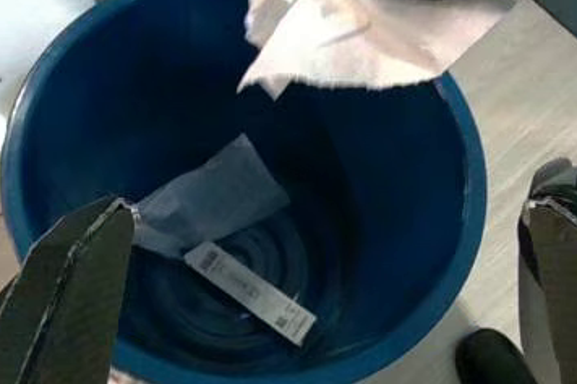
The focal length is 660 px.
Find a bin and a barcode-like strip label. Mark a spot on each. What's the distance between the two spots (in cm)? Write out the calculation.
Bin: at (62, 141), depth ~ 43.5 cm
Barcode-like strip label: at (250, 294), depth ~ 59.9 cm
Offset in the image plane ~ 17.9 cm
Depth offset = 59.9 - 43.5 = 16.4 cm
Total distance = sqrt(offset in the image plane**2 + depth offset**2) = sqrt(17.9**2 + 16.4**2) = 24.3 cm
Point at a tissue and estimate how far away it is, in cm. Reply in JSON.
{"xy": [333, 31], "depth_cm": 19.3}
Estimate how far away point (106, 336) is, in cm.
9.1
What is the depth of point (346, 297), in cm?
58.8
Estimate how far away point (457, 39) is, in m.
0.194
